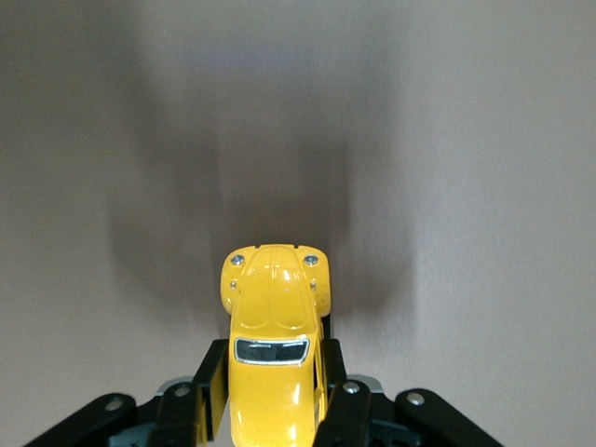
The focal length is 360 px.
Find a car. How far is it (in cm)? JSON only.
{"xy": [274, 346], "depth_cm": 13.6}
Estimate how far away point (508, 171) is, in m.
0.153
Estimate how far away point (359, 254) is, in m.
0.163
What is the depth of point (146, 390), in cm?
18.0
